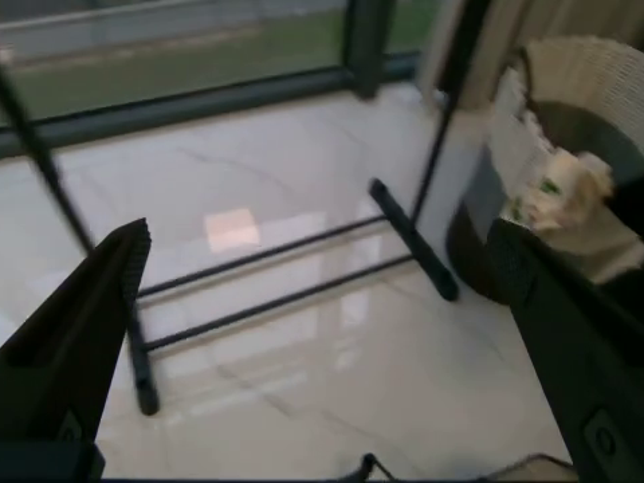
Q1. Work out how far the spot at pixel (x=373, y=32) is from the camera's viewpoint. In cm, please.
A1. 136.7 centimeters

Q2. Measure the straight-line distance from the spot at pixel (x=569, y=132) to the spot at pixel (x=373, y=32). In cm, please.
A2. 63.5 centimeters

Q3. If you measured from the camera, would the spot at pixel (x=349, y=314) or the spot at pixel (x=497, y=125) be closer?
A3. the spot at pixel (x=497, y=125)

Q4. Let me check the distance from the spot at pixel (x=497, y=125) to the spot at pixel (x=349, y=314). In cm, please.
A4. 49.6 centimeters

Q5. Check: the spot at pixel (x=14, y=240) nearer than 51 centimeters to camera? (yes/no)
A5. no

